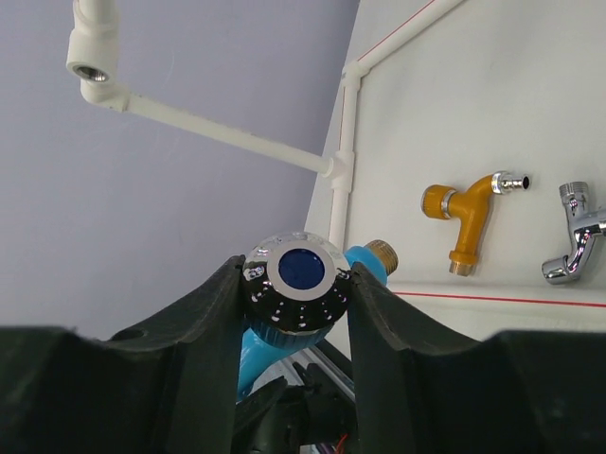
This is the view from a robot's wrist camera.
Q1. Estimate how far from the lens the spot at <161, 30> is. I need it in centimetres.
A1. 61.8 centimeters

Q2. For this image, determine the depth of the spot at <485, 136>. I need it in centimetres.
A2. 40.0 centimeters

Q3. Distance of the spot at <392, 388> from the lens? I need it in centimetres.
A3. 7.2 centimeters

